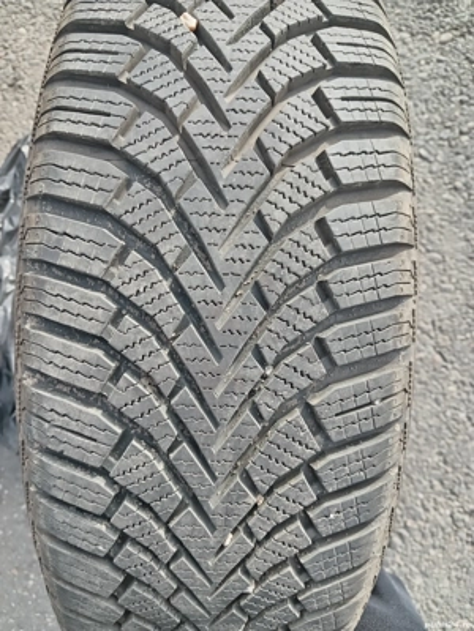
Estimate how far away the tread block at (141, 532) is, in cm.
22.6
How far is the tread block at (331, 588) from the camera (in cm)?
23.6
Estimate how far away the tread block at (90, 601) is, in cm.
25.6
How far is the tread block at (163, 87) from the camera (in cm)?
19.5
